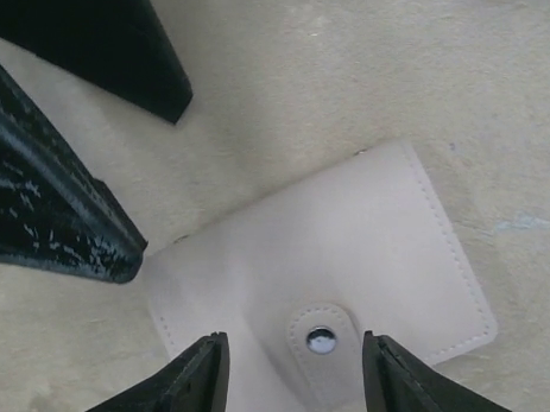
### Tell me the distance from the camera to the spot at pixel column 270, row 164. I need it in centimetres. A rough figure will do. Spell it out.
Twenty centimetres.

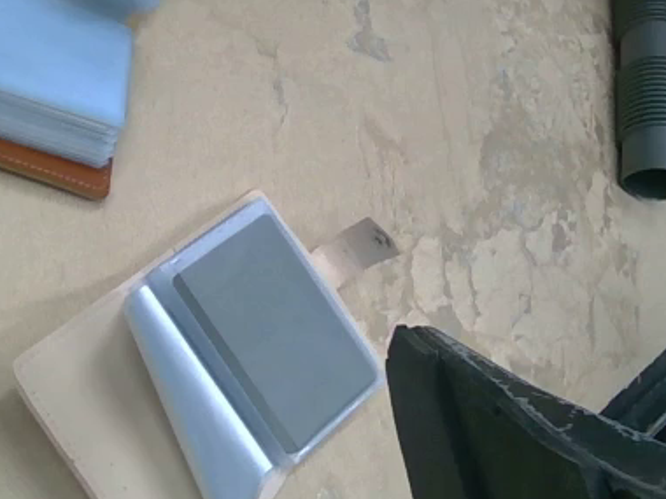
### Tell me the distance from the camera to the spot at pixel column 30, row 179. I need it in centimetres. A rough figure will do. Spell it out.
Twenty-nine centimetres.

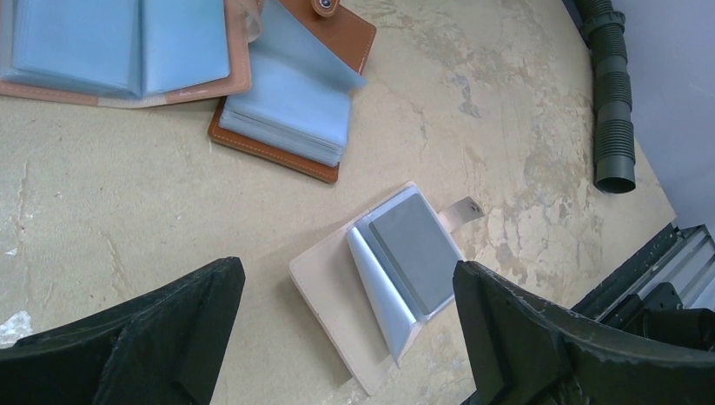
### Tell me the distance from the camera to the spot at pixel column 452, row 54. I need it in centimetres. A rough figure will do. Spell it out.
Forty-four centimetres.

